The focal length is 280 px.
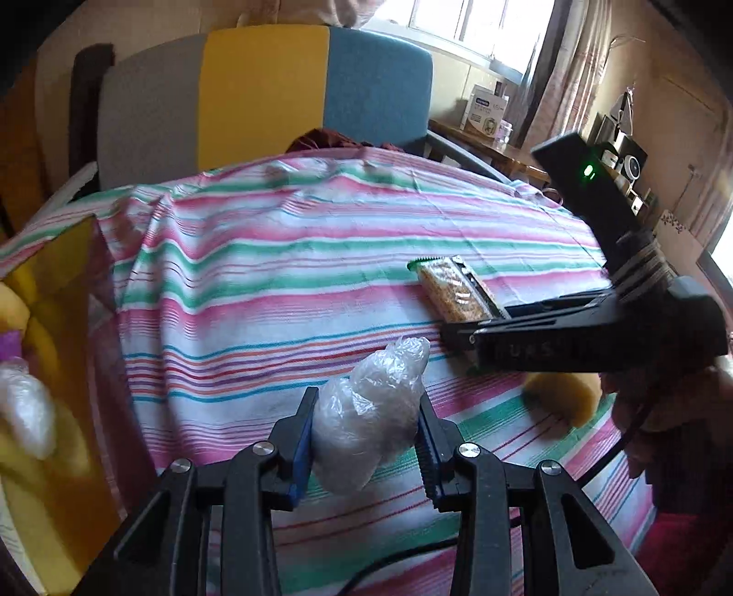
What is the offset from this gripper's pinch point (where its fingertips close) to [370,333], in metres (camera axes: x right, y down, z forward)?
(0.004, -0.027, 0.054)

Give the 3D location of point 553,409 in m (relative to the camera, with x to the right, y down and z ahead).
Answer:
(0.136, 0.063, 0.162)

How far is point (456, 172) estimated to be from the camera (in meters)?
0.45

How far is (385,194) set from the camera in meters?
0.34

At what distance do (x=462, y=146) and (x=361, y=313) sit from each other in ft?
3.43

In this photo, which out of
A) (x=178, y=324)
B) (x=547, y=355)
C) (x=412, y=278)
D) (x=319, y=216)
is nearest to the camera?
(x=547, y=355)

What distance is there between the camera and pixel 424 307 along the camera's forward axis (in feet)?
0.70

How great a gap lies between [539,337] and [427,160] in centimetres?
42.6

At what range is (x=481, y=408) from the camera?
0.16 metres

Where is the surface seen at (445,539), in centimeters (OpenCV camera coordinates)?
(4.0, 10.7, 10.3)

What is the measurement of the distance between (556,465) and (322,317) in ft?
0.52

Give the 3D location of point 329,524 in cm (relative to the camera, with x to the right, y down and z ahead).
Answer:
(-1.6, 9.2, 10.2)

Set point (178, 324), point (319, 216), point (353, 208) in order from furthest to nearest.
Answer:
point (353, 208) → point (319, 216) → point (178, 324)

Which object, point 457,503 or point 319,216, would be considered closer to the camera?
point 457,503

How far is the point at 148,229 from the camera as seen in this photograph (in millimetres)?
198

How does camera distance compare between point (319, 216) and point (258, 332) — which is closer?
point (258, 332)

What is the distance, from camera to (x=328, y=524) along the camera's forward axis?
0.336 ft

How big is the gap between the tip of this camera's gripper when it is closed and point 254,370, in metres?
0.07

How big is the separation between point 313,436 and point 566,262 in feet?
1.44

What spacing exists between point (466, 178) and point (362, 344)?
446 mm

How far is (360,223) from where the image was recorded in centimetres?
28.0

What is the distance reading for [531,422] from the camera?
159 mm

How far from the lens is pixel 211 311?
0.562 feet

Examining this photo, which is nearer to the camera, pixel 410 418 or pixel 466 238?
pixel 410 418

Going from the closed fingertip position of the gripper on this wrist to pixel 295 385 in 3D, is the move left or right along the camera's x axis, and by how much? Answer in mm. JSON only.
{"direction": "left", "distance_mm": 38}

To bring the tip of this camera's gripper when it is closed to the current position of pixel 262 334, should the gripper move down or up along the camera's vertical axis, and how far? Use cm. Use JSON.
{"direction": "up", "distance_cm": 2.6}

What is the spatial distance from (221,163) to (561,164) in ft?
2.86
